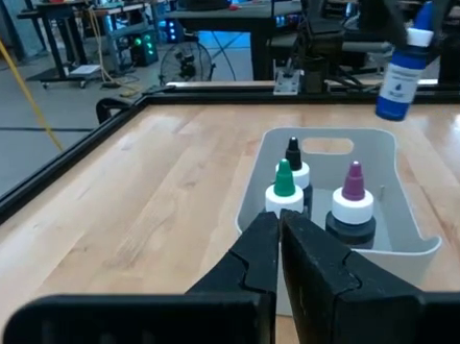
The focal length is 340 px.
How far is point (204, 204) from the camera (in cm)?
40.8
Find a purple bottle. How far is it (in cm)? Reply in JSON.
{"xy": [349, 219], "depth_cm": 23.4}
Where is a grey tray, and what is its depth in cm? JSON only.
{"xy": [407, 244], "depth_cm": 28.2}
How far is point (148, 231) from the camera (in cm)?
37.0
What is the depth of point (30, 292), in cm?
30.3
